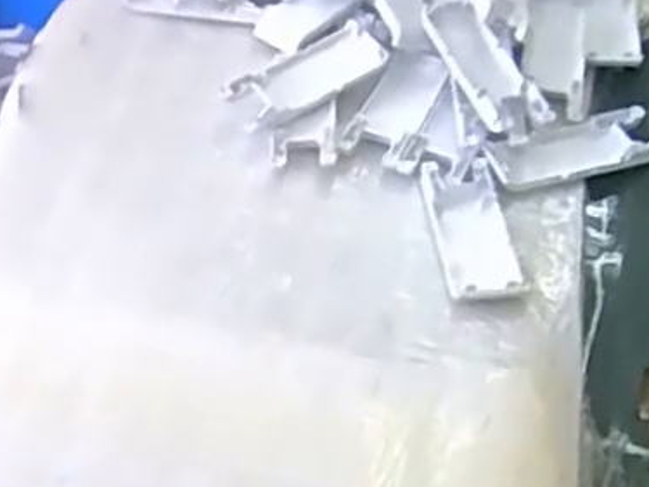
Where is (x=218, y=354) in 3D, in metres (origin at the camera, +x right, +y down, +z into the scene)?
(-0.054, 0.056, 0.554)

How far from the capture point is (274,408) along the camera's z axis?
52.9cm

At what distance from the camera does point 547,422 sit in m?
0.541

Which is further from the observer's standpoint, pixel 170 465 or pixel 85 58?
pixel 85 58

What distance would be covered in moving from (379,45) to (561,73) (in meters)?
0.115

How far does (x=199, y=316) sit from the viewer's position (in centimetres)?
57.2

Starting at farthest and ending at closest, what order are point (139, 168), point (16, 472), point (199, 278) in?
point (139, 168)
point (199, 278)
point (16, 472)

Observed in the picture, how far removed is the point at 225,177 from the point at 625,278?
0.773 ft

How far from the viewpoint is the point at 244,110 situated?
0.675 meters

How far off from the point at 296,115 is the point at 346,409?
0.700 ft

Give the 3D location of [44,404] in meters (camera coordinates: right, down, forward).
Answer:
(-0.135, 0.078, 0.523)

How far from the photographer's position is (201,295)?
0.583 m

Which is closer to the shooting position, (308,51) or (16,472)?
(16,472)

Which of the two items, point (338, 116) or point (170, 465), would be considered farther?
point (338, 116)

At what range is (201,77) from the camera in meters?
0.712

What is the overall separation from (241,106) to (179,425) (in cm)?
23.1

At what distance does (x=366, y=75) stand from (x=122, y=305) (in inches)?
8.81

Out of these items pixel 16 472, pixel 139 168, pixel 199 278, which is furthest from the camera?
pixel 139 168

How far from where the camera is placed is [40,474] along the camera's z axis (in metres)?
0.501

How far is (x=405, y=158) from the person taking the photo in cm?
65.4

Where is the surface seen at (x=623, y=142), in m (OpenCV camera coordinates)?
(0.180, -0.061, 0.675)

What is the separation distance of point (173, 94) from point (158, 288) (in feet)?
0.538

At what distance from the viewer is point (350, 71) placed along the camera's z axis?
68.9cm
